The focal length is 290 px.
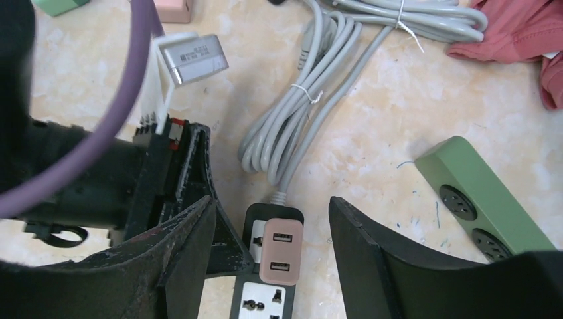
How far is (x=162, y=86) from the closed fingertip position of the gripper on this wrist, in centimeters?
9.2

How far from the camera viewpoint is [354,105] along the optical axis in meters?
0.286

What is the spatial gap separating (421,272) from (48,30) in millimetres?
404

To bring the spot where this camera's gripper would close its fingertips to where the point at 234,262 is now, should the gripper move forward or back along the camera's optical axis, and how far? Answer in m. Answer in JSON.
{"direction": "forward", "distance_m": 0.066}

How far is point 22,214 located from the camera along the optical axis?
5.60 inches

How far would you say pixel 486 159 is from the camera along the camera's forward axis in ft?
0.906

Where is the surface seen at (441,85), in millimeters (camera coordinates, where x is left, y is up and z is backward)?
(-163, 77, -290)

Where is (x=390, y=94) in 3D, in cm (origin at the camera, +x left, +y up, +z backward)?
(-11.0, 6.7, -28.8)

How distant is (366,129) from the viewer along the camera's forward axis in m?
0.282

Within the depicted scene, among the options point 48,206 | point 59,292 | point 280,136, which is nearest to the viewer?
point 59,292

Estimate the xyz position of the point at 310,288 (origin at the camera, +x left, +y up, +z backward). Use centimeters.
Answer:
(-2.6, -11.4, -25.6)

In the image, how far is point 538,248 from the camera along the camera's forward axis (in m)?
0.217

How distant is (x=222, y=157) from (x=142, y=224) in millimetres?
127

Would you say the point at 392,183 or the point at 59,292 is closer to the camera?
the point at 59,292

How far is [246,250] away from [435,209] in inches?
7.04

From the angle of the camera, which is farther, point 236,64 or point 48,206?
point 236,64

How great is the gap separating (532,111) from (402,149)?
0.140m

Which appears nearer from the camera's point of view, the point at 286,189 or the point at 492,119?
the point at 286,189

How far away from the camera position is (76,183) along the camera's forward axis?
148mm

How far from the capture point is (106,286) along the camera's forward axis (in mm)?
53

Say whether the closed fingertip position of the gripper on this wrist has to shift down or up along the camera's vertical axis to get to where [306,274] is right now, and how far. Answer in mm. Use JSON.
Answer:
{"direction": "down", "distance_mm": 81}

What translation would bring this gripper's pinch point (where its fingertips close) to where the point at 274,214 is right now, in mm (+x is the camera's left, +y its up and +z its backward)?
(2, -23, -86)

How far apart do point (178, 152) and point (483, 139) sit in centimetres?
28.2

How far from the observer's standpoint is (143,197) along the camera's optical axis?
15.9 cm

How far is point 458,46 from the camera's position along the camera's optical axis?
281 mm

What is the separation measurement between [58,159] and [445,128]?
1.014 ft

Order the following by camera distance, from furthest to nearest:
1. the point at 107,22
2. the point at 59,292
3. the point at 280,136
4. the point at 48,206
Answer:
the point at 107,22
the point at 280,136
the point at 48,206
the point at 59,292
